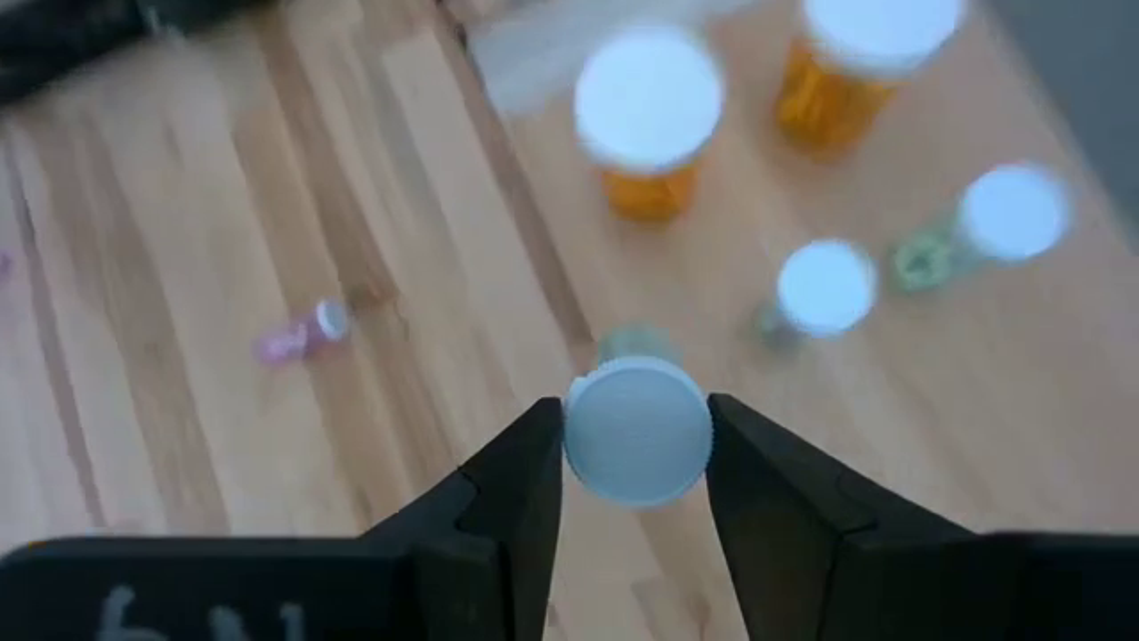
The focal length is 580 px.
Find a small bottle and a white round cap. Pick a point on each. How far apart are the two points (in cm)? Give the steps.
Small bottle: pixel (1006, 225), depth ~ 15.7 cm
White round cap: pixel (638, 417), depth ~ 9.9 cm
Gap across the image ~ 11.6 cm
Depth gap = 15.7 - 9.9 = 5.8 cm
Total distance = sqrt(gap across the image**2 + depth gap**2) = sqrt(11.6**2 + 5.8**2) = 13.0 cm
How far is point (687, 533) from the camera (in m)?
0.35
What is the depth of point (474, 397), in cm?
38.3
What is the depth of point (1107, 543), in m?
0.04
